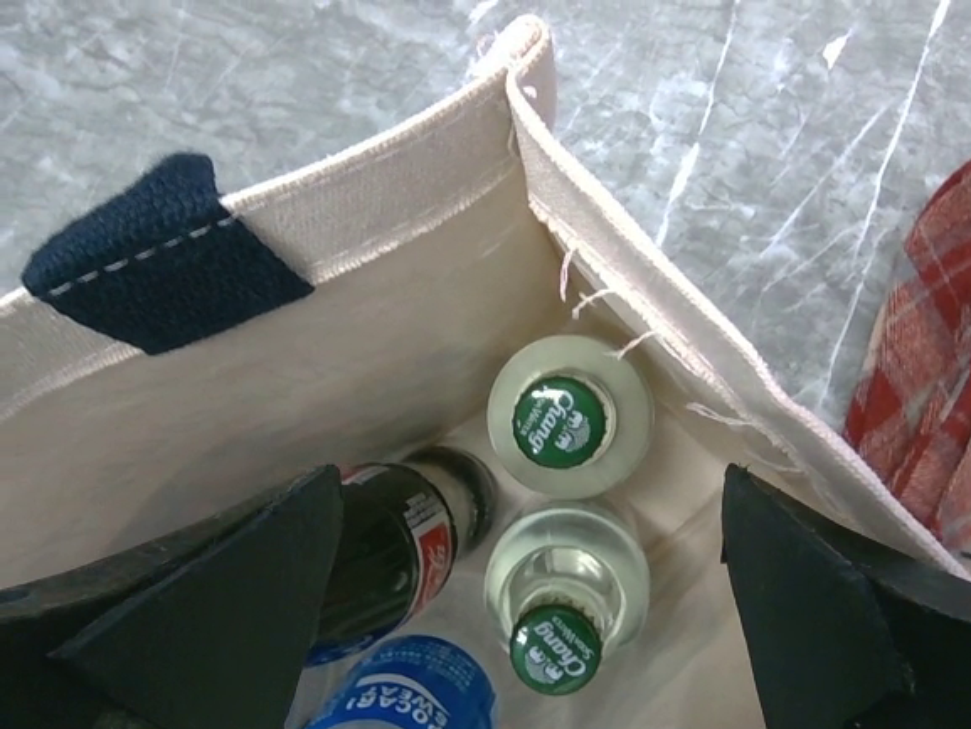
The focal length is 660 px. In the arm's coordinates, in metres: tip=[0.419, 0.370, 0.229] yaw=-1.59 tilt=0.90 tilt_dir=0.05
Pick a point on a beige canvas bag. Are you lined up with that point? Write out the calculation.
Beige canvas bag: at (455, 239)
Spot straight below the gripper: (547, 467)
Offset right in the image ≈ -0.015 m
Offset up in the image ≈ 0.054 m
Image right, in the arm's axes = (cos(yaw), sin(yaw)) = (cos(-1.59), sin(-1.59)) = (-0.019, -1.000)
Image up, in the arm's axes = (-sin(yaw), cos(yaw)) = (1.000, -0.019)
Move = offset right × image right + offset up × image up = -0.015 × (-0.019, -1.000) + 0.054 × (1.000, -0.019) = (0.054, 0.014) m
Goal = tip + move = (0.419, 0.370) + (0.054, 0.014) = (0.473, 0.384) m
Length of the move = √(0.054² + 0.014²) = 0.056 m
Lined up (within 0.02 m)? 0.056 ≥ 0.02, so no
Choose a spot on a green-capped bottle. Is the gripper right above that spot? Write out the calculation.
Green-capped bottle: at (569, 413)
Spot straight below the gripper: (547, 467)
Offset right in the image ≈ 0.007 m
Offset up in the image ≈ 0.016 m
Image right, in the arm's axes = (cos(yaw), sin(yaw)) = (cos(-1.59), sin(-1.59)) = (-0.019, -1.000)
Image up, in the arm's axes = (-sin(yaw), cos(yaw)) = (1.000, -0.019)
Move = offset right × image right + offset up × image up = 0.007 × (-0.019, -1.000) + 0.016 × (1.000, -0.019) = (0.016, -0.007) m
Goal = tip + move = (0.419, 0.370) + (0.016, -0.007) = (0.435, 0.363) m
Length of the move = √(0.016² + (-0.007)²) = 0.017 m
Lined up (within 0.02 m)? 0.017 < 0.02, so yes
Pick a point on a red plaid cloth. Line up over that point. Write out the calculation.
Red plaid cloth: at (963, 411)
Spot straight below the gripper: (547, 467)
Offset right in the image ≈ 0.185 m
Offset up in the image ≈ 0.018 m
Image right, in the arm's axes = (cos(yaw), sin(yaw)) = (cos(-1.59), sin(-1.59)) = (-0.019, -1.000)
Image up, in the arm's axes = (-sin(yaw), cos(yaw)) = (1.000, -0.019)
Move = offset right × image right + offset up × image up = 0.185 × (-0.019, -1.000) + 0.018 × (1.000, -0.019) = (0.014, -0.185) m
Goal = tip + move = (0.419, 0.370) + (0.014, -0.185) = (0.433, 0.185) m
Length of the move = √(0.014² + (-0.185)²) = 0.186 m
Already lined up (within 0.02 m)? 0.186 ≥ 0.02, so no
